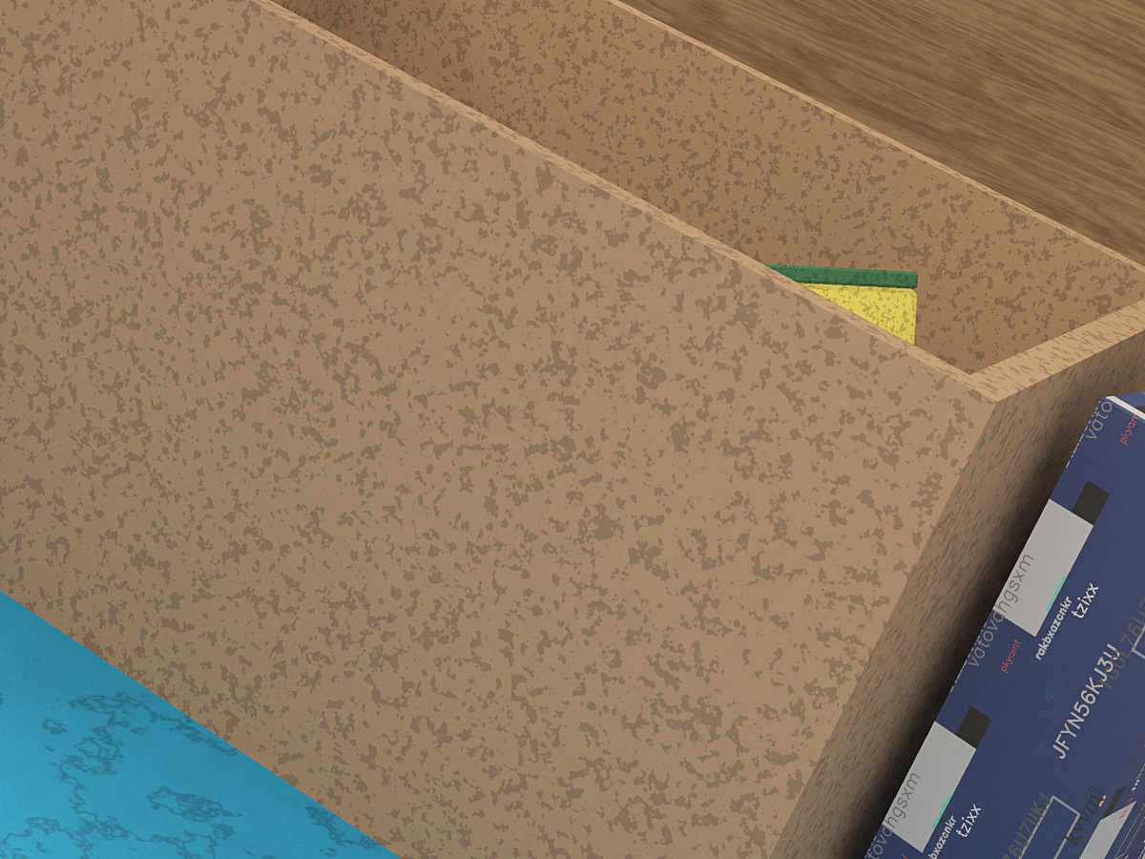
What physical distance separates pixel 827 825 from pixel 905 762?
0.085 meters

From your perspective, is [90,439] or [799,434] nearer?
[799,434]

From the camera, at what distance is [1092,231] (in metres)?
4.177

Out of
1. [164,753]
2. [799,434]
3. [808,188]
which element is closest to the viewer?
[799,434]

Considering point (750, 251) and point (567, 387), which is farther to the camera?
point (750, 251)

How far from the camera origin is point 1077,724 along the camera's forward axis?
0.735 meters

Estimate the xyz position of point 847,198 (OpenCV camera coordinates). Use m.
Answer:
(0.110, -0.093, 0.954)

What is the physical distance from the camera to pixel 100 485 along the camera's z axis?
2.545ft

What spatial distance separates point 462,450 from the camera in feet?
2.348

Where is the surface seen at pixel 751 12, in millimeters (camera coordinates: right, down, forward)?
(316, -735, 4198)

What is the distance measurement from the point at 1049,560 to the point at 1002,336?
0.213m

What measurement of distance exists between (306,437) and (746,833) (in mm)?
182

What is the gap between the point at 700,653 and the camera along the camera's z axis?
69.1cm

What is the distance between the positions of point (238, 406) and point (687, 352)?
155mm

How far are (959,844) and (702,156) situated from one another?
335 millimetres

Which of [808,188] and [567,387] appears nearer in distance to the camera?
[567,387]

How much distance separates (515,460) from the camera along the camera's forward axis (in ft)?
2.324

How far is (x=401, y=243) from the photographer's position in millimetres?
715

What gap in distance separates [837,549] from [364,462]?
0.154m

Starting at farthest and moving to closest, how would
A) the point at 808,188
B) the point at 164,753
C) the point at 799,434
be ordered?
1. the point at 808,188
2. the point at 164,753
3. the point at 799,434

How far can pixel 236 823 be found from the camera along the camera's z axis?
0.727m

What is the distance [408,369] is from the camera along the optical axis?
2.362 feet

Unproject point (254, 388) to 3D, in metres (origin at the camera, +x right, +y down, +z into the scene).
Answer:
(-0.100, -0.013, 0.745)
